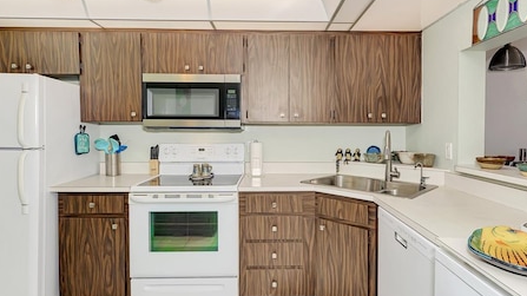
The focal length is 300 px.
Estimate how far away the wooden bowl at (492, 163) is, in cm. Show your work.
Endpoints: (475, 160), (504, 161)
Actual size ≈ 19.3 cm
Apparent size = √((504 - 475)² + (161 - 160)²) = 29 px
Distance from the camera = focal length × actual size / apparent size = 300 × 19.3 / 29 = 199.7 cm
